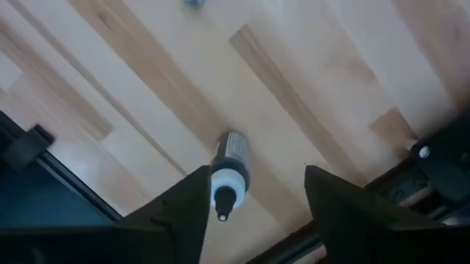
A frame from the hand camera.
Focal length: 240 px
1. What direction, left or right, puts the gripper in line with the small white-capped bottle at (x=230, y=173)?
left
2. How far does the hand have to reach forward to get level with the small white-capped bottle at (x=230, y=173), in metres? Number only.
0.055
